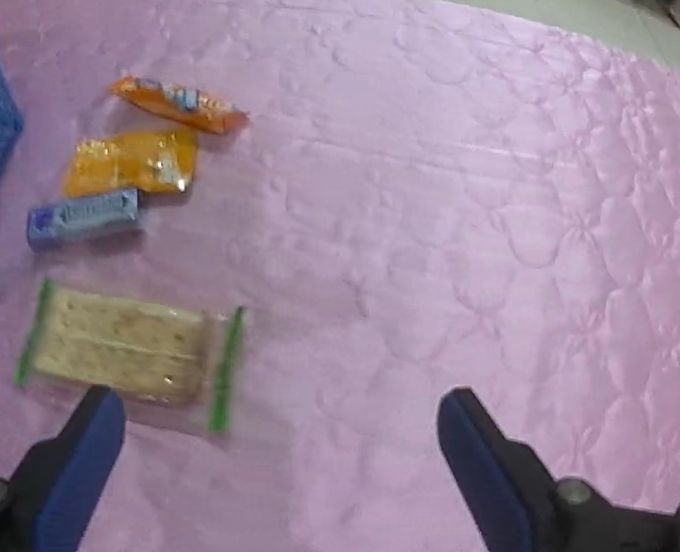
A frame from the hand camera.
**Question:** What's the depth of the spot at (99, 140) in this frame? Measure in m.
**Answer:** about 0.306 m

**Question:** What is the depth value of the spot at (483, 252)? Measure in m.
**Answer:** about 0.288 m

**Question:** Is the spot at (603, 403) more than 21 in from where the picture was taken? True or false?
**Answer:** false

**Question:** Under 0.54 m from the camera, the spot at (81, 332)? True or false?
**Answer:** true

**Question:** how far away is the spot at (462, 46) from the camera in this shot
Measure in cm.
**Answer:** about 36.8 cm

